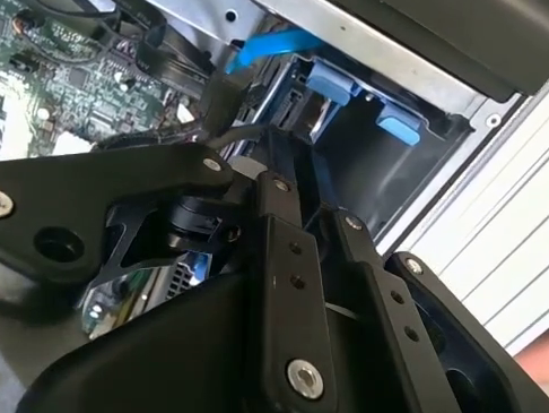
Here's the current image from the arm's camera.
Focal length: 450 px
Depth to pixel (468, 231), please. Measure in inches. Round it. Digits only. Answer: 15
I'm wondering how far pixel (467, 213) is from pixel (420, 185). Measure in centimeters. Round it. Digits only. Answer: 22
